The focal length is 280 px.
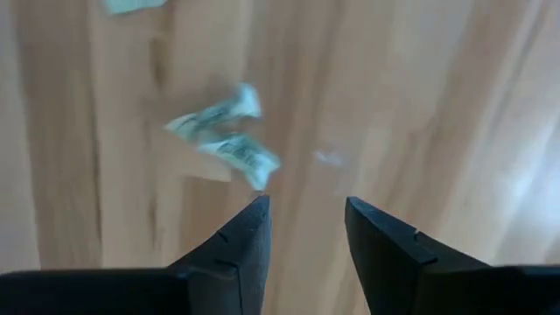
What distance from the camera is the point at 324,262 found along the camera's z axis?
22.8 cm

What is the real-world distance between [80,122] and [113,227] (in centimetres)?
8.0

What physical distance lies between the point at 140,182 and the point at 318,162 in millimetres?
126

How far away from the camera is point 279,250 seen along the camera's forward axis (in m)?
0.222

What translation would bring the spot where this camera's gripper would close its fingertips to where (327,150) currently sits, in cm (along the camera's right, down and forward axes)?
(1.9, -2.4, 8.8)

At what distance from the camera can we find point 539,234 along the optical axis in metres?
0.233

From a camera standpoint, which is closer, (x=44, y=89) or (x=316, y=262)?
(x=44, y=89)

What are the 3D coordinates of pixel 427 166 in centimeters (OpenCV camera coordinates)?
(10.4, 0.6, 20.7)

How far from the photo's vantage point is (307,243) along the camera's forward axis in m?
0.221

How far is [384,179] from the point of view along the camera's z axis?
208 mm

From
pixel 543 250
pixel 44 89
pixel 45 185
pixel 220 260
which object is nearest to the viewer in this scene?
pixel 220 260

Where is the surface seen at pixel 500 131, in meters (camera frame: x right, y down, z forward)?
(0.154, -0.019, 0.202)

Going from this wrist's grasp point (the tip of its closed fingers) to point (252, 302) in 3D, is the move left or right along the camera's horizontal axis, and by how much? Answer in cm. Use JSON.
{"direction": "left", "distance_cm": 1.9}

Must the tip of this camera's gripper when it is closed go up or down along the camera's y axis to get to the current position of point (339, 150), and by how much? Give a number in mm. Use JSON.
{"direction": "up", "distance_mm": 24}

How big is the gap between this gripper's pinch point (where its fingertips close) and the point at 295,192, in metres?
0.098

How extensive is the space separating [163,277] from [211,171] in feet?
0.547

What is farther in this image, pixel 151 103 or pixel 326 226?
pixel 326 226

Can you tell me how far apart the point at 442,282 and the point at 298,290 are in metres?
0.204

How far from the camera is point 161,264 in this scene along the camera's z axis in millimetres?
222

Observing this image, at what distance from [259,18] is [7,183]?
204mm

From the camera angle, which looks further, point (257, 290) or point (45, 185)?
point (45, 185)

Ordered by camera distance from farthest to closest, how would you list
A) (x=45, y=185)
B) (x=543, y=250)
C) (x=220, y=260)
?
1. (x=543, y=250)
2. (x=45, y=185)
3. (x=220, y=260)

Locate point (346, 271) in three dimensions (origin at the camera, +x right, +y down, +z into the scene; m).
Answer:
(0.050, 0.093, 0.232)

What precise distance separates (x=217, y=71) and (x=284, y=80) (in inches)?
1.68

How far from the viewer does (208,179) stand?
0.199 meters

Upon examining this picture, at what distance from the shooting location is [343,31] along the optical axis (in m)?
0.174

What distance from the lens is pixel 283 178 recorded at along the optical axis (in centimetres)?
20.2
